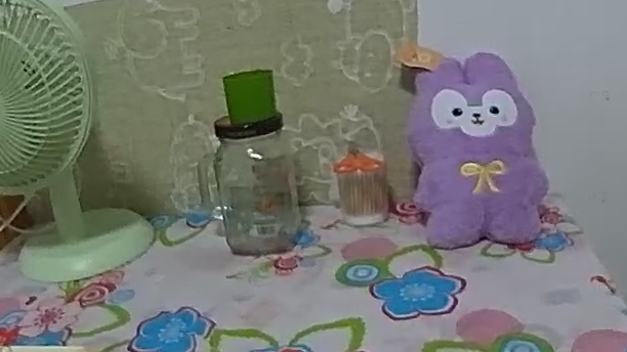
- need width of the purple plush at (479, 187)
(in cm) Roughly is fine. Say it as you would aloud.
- twelve centimetres
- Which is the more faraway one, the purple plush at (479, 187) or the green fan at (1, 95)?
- the purple plush
